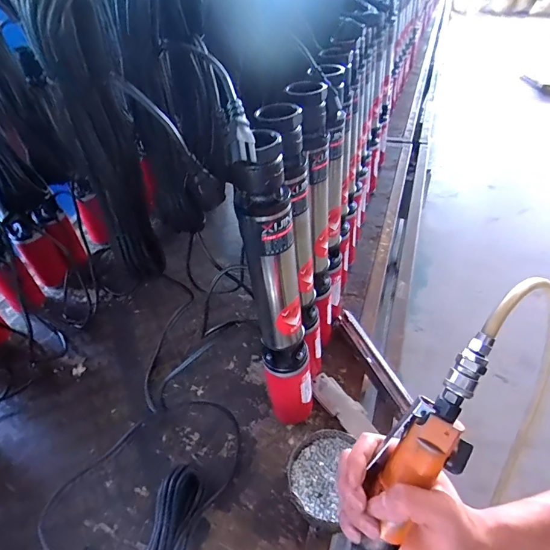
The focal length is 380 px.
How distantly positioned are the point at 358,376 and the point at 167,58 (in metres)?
0.638

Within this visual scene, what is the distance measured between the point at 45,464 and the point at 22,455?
0.055 metres

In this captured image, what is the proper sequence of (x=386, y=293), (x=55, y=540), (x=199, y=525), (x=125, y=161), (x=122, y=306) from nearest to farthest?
1. (x=125, y=161)
2. (x=55, y=540)
3. (x=199, y=525)
4. (x=122, y=306)
5. (x=386, y=293)

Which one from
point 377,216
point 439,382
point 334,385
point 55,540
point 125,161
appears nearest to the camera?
point 125,161

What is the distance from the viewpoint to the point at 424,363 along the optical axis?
5.225 ft

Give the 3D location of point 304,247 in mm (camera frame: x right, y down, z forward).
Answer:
(44, -40, 562)

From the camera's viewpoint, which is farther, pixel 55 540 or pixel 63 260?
pixel 63 260

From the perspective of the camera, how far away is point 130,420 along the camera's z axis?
0.748 meters

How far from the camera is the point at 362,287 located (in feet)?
3.223

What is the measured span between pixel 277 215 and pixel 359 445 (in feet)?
0.789

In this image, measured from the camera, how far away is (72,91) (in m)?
0.350

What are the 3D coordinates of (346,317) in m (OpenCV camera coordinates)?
(0.163, 0.097, 0.866)

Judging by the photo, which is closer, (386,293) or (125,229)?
(125,229)

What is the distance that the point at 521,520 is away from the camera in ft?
1.055

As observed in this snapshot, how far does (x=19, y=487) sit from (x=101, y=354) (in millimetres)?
283

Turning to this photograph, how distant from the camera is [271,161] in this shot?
0.381m

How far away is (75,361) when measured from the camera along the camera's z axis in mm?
867

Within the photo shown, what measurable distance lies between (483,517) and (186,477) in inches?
17.49

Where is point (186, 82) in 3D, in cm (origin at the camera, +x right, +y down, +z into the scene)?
(-12.0, -25.9, 51.3)

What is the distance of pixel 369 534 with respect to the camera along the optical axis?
0.980 feet

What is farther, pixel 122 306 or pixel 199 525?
pixel 122 306

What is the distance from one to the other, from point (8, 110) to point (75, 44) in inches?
18.24

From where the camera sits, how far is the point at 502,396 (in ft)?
5.444
